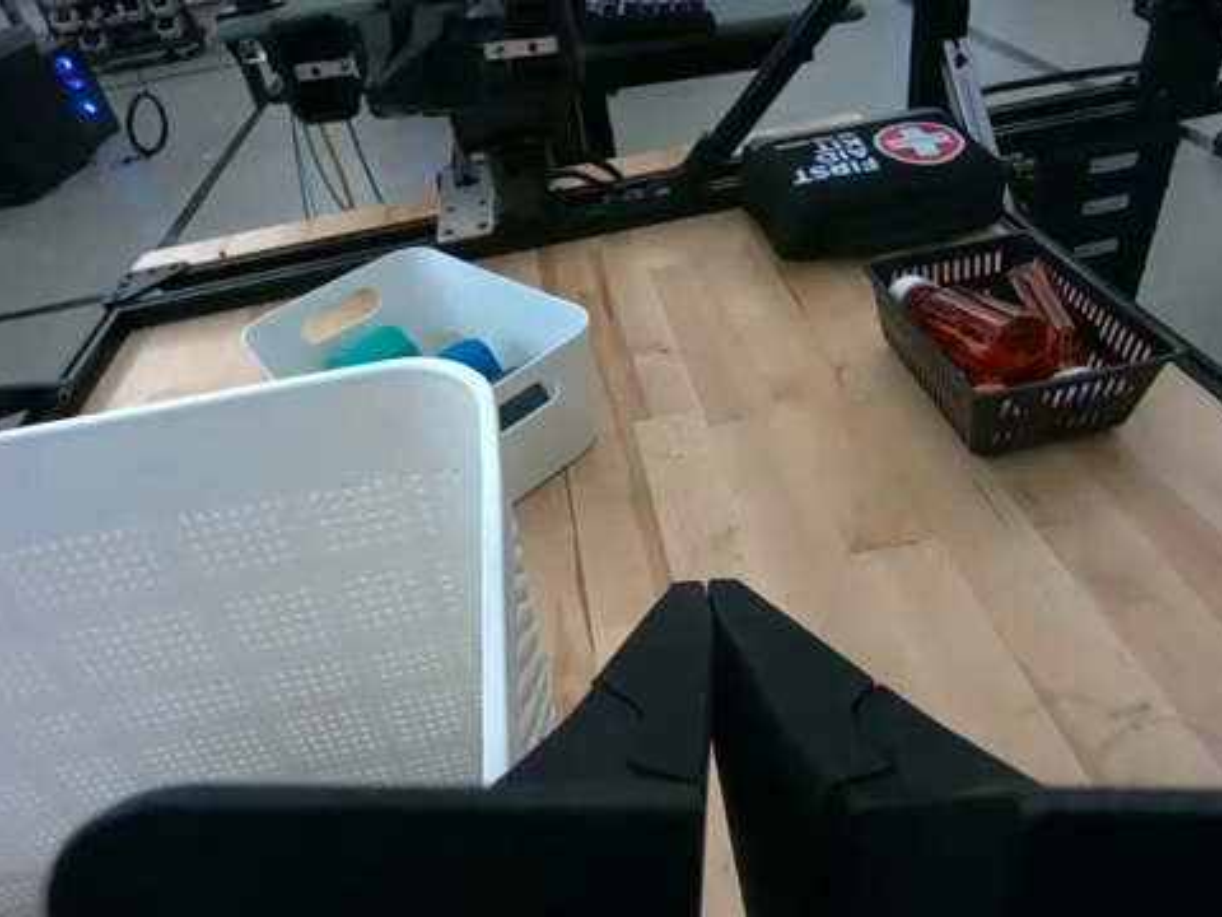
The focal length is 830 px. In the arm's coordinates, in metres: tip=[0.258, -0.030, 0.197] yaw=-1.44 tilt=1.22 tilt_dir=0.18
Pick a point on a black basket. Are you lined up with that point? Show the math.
Black basket: pixel (1042, 411)
Spot straight below the gripper: below the image
Gap right in the image ~ 0.176 m
Gap up in the image ~ 0.272 m
Image right, in the arm's axes = (cos(yaw), sin(yaw)) = (cos(-1.44), sin(-1.44)) = (0.130, -0.991)
Image up, in the arm's axes = (-sin(yaw), cos(yaw)) = (0.991, 0.130)
Move = gap right * image right + gap up * image up = 0.176 * (0.130, -0.991) + 0.272 * (0.991, 0.130) = (0.292, -0.139) m
Target = tip + move = (0.258, -0.030) + (0.292, -0.139) = (0.550, -0.169) m
Length of the move = sqrt(0.292**2 + (-0.139)**2) = 0.323 m
Lined up (within 0.02 m)? 0.323 >= 0.02, so no
